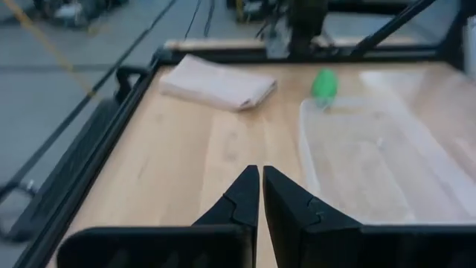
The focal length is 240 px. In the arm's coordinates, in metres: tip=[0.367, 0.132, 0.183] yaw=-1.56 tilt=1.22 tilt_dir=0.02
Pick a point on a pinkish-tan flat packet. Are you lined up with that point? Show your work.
Pinkish-tan flat packet: at (219, 83)
Where the gripper would land if lowered straight down: below the picture
Offset right in the picture ≈ -0.063 m
Offset up in the picture ≈ 0.407 m
Picture right, in the arm's axes = (cos(yaw), sin(yaw)) = (cos(-1.56), sin(-1.56)) = (0.011, -1.000)
Picture up, in the arm's axes = (-sin(yaw), cos(yaw)) = (1.000, 0.011)
Move = offset right × picture right + offset up × picture up = -0.063 × (0.011, -1.000) + 0.407 × (1.000, 0.011) = (0.406, 0.067) m
Target = tip + move = (0.367, 0.132) + (0.406, 0.067) = (0.773, 0.199) m
Length of the move = √(0.406² + 0.067²) = 0.411 m
Lined up (within 0.02 m)? 0.411 ≥ 0.02, so no
